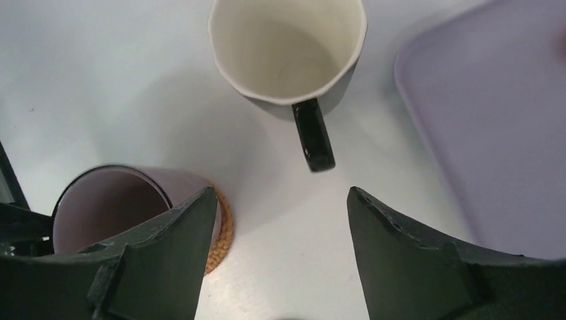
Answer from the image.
In this image, the depth of the spot at pixel (452, 243) is roughly 83mm.
Of the spot at pixel (519, 43) and the spot at pixel (424, 306), the one farther from the camera is the spot at pixel (519, 43).
From where the picture was taken, the spot at pixel (74, 150) is about 291mm away.
Relative to the camera, the spot at pixel (476, 37) sits at a depth of 231mm.
